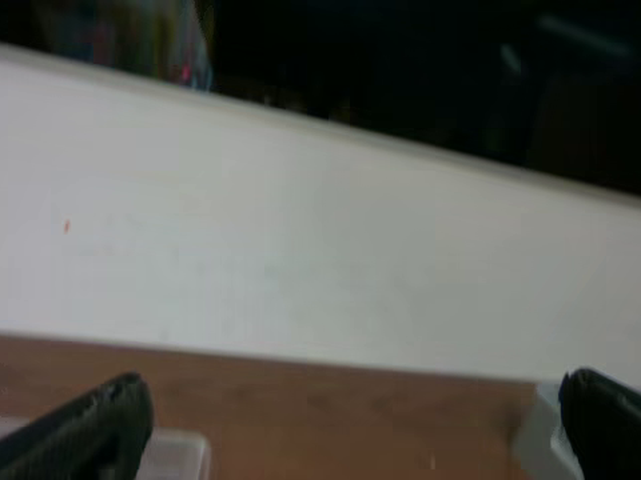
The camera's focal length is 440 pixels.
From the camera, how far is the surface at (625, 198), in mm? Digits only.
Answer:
741
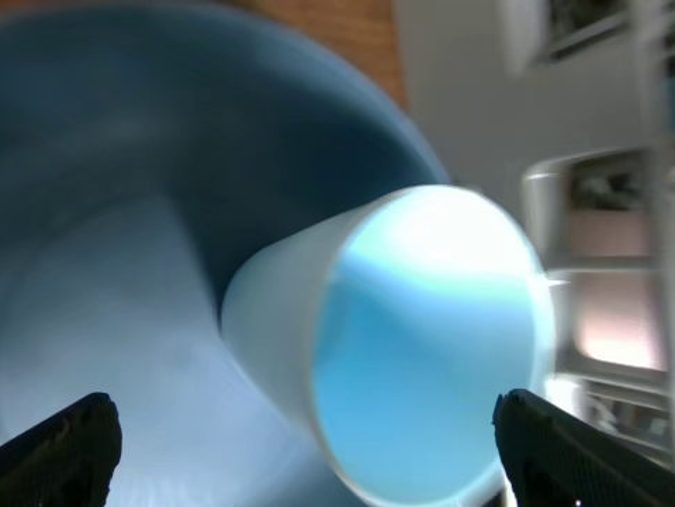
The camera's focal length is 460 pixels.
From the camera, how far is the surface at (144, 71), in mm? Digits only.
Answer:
129
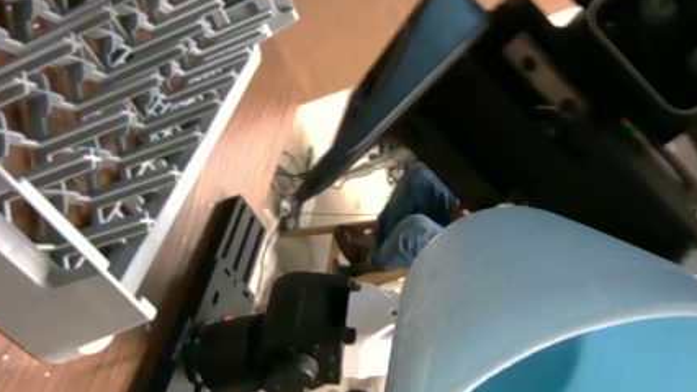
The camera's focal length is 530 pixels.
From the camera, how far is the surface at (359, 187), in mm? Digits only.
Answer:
3064
